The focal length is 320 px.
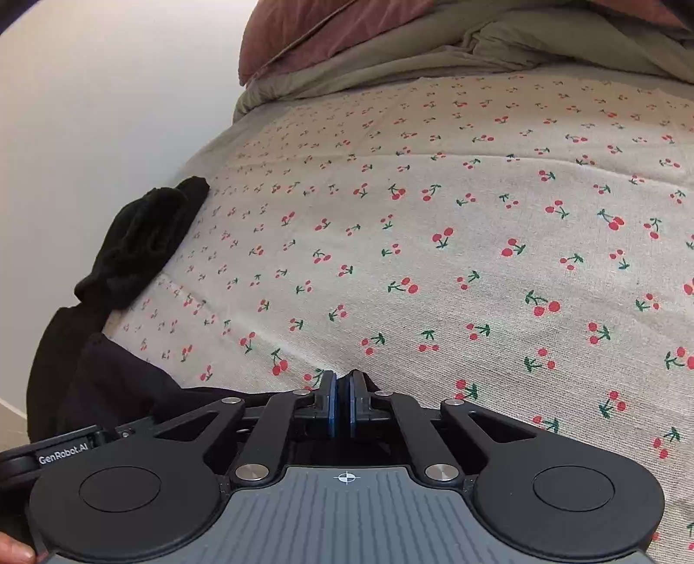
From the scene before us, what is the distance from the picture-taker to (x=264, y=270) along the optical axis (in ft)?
0.841

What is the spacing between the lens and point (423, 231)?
19.9 centimetres

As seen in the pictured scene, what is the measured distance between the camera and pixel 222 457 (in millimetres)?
66

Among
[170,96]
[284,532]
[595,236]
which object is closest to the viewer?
[284,532]

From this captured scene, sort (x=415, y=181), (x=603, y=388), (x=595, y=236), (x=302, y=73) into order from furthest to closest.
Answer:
1. (x=302, y=73)
2. (x=415, y=181)
3. (x=595, y=236)
4. (x=603, y=388)

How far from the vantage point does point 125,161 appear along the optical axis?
82.6cm

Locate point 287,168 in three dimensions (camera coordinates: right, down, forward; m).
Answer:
(-0.073, -0.154, 0.349)

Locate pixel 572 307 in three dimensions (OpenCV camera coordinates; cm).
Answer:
(10.5, 0.3, 12.7)

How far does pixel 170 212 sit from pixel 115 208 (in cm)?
76.6

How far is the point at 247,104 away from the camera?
0.690 metres

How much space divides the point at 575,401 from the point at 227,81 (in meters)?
1.425

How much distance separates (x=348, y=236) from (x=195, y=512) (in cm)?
20.7

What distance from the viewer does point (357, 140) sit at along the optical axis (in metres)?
0.313

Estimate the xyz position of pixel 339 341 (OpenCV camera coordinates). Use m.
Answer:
(-0.006, 0.022, 0.181)

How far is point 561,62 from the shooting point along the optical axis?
10.10 inches

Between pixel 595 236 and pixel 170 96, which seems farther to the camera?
pixel 170 96

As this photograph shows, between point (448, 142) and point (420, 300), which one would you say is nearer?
point (420, 300)

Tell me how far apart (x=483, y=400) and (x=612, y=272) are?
9.4 centimetres

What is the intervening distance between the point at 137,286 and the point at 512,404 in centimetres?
42.0

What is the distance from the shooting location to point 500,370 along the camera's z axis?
0.130m

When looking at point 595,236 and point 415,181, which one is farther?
point 415,181

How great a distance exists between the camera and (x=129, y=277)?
34.0 cm

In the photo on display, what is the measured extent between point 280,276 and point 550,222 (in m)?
0.190
